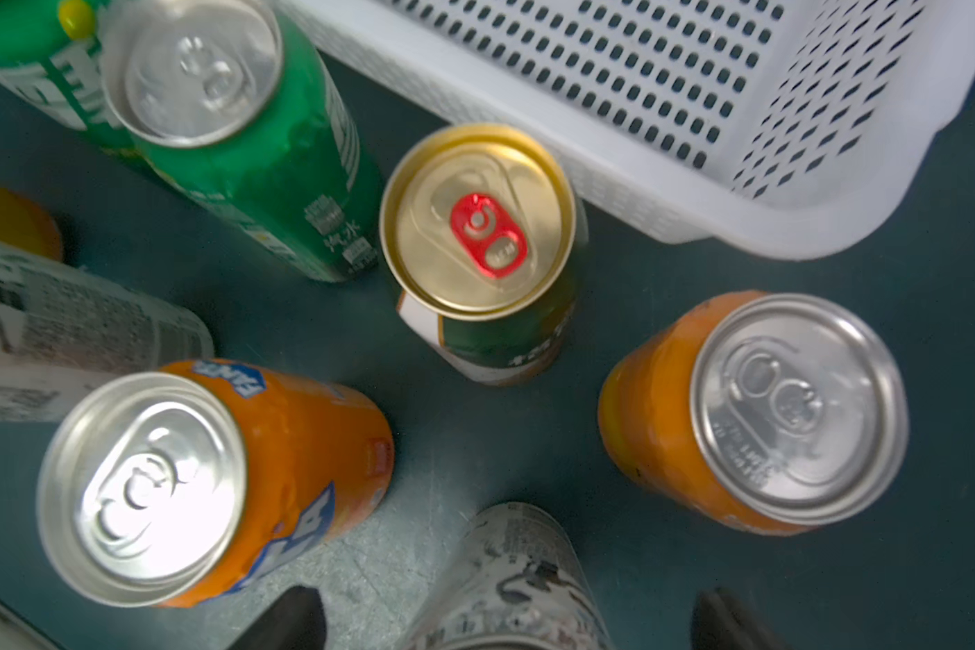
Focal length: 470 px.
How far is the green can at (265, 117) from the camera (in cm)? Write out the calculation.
Actual size ≈ 6.0 cm
Endpoints: (195, 201), (318, 54)
Size in pixels = sqrt((318 - 195)^2 + (201 - 54)^2) = 192 px
Distance = focal length * actual size / size in pixels = 470 * 6.0 / 192 = 14.7 cm
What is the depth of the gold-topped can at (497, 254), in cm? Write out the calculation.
Actual size ≈ 5.6 cm
Endpoints: (380, 232), (580, 271)
Size in pixels = sqrt((580 - 380)^2 + (271 - 232)^2) = 204 px
Distance = focal length * actual size / size in pixels = 470 * 5.6 / 204 = 12.9 cm
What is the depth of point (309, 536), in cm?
14.8
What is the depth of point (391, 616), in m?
0.221
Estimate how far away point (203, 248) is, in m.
0.252
